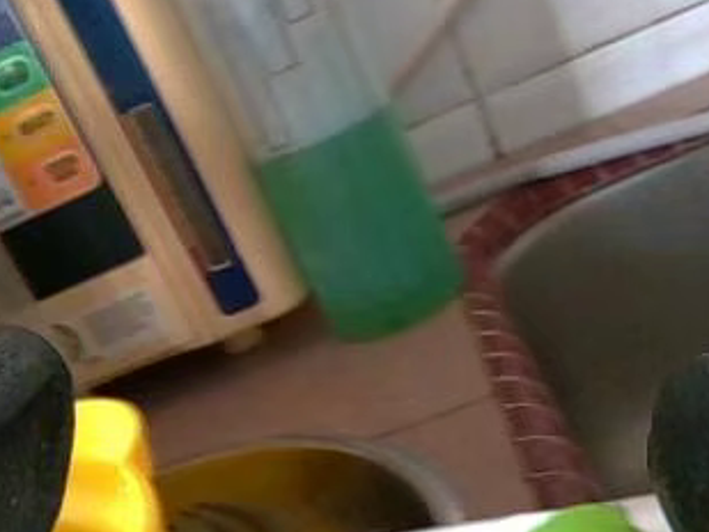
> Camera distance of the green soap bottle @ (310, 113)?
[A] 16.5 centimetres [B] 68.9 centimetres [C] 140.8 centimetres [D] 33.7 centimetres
D
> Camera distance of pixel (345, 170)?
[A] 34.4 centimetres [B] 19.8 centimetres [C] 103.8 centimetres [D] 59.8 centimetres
A
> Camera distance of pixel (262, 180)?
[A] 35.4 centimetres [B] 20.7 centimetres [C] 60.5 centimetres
A
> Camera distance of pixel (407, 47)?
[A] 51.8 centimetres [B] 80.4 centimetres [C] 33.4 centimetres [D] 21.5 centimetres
A
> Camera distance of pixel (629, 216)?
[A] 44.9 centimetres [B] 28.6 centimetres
A
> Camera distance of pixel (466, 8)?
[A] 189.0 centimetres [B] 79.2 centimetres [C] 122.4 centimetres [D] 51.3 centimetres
D
